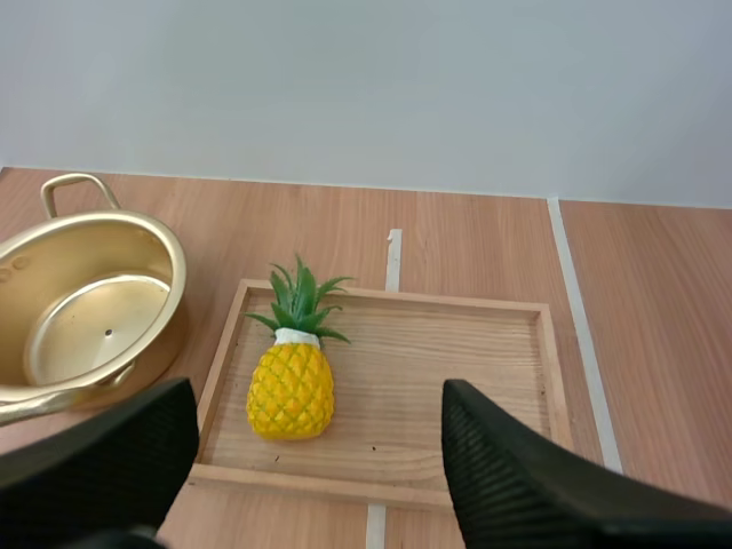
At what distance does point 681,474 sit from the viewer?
0.306 m

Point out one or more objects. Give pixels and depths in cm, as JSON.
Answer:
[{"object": "pineapple", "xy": [293, 376], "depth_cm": 28.1}, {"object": "pot", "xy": [80, 315], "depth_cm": 37.7}, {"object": "tray", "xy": [446, 341], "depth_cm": 35.9}]

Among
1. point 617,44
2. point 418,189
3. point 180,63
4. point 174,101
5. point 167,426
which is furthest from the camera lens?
point 418,189

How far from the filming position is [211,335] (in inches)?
14.64

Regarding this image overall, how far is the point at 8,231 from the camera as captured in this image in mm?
441

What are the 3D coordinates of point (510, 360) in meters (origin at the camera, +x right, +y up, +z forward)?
(0.111, -0.064, 0.348)

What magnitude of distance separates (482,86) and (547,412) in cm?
26.9

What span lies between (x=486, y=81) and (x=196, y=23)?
0.241 meters

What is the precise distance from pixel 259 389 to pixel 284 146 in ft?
0.854

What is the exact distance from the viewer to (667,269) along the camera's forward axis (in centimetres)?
41.1

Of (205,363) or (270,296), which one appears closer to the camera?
(205,363)

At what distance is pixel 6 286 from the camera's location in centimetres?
34.0

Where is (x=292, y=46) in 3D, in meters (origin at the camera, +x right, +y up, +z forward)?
(-0.063, 0.190, 0.360)

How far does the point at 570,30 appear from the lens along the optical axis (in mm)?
332

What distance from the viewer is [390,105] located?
397 millimetres

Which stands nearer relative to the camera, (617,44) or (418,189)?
(617,44)

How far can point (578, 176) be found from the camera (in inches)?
17.38

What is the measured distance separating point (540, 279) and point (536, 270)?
0.42 inches
